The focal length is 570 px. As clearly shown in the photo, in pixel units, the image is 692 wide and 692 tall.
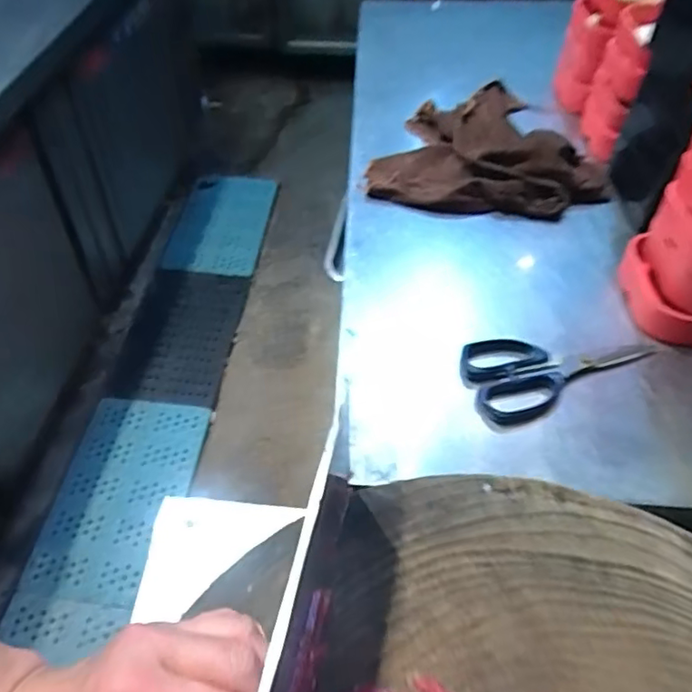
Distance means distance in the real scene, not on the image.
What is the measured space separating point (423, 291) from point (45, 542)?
1.005m

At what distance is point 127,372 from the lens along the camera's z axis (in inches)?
56.17

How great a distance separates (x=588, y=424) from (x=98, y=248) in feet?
3.956

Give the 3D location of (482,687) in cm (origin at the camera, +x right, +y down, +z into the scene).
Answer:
(6.7, 16.9, 28.7)

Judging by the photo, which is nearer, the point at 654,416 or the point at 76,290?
the point at 654,416

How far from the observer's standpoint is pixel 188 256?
5.826ft

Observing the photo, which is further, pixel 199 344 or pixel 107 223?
pixel 199 344

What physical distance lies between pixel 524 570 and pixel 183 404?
1149 mm

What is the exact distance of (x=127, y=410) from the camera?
135.5 centimetres

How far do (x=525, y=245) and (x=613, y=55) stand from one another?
0.916 feet

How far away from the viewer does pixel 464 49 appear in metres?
1.029

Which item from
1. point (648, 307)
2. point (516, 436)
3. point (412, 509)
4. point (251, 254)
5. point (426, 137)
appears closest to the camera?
point (412, 509)

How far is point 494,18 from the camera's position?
1.028 m

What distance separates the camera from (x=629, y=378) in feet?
1.711

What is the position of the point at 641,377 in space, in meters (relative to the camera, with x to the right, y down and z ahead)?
(0.257, 0.028, 0.522)

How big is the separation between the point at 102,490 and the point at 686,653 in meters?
1.184

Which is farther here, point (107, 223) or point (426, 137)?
point (107, 223)

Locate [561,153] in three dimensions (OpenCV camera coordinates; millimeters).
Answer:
(241, -216, 666)

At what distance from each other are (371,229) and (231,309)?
992 millimetres

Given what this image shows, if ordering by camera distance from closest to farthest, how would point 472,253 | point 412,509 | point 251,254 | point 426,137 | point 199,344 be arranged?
point 412,509 < point 472,253 < point 426,137 < point 199,344 < point 251,254

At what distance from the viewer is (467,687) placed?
11.33 inches

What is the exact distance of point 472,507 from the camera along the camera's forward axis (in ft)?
1.138

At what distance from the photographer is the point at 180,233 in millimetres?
1842
